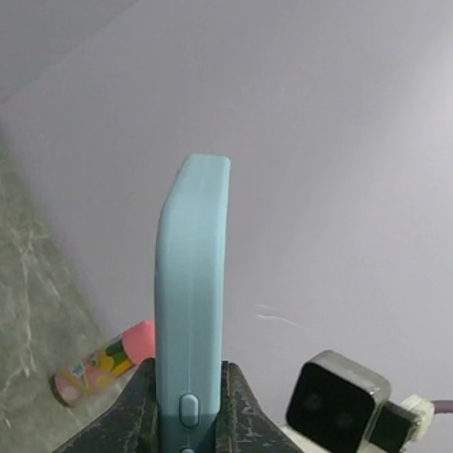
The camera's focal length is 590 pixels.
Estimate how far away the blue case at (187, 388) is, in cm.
10.5
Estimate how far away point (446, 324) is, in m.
0.734
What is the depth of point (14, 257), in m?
0.673
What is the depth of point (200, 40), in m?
0.781
